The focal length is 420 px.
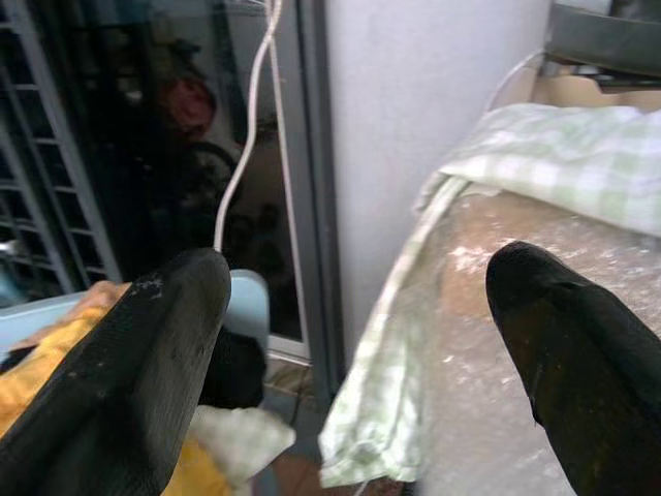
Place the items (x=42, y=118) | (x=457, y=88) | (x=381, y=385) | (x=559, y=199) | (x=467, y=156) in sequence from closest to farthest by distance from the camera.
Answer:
(x=559, y=199), (x=467, y=156), (x=381, y=385), (x=457, y=88), (x=42, y=118)

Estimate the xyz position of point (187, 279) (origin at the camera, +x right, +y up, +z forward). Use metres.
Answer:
(-0.027, -0.007, 0.077)

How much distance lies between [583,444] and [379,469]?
366 millimetres

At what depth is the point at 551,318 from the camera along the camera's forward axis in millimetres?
76

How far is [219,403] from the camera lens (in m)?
0.440

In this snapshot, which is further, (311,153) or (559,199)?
(311,153)

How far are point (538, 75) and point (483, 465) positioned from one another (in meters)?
0.448

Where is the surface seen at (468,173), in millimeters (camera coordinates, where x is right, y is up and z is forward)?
(87, 46, 270)

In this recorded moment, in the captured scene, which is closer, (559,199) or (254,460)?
(559,199)

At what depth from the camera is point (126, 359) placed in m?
0.059

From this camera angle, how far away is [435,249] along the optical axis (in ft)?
0.911

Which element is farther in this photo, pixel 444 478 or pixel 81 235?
pixel 81 235

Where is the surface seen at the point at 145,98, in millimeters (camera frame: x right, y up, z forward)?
(-466, 359, 1030)

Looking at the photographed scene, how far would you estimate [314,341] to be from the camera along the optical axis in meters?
1.015

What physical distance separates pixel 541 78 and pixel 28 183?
4.127 ft

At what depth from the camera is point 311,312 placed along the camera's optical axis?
3.231 ft

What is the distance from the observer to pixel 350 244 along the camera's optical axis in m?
0.929

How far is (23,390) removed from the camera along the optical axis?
1.260 feet

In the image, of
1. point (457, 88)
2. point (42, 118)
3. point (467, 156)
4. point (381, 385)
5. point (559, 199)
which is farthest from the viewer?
point (42, 118)

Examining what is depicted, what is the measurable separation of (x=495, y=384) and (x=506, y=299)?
0.180 metres

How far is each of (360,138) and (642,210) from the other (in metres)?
0.655

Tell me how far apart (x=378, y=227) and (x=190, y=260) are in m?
0.817

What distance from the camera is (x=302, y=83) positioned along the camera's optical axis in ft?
2.522
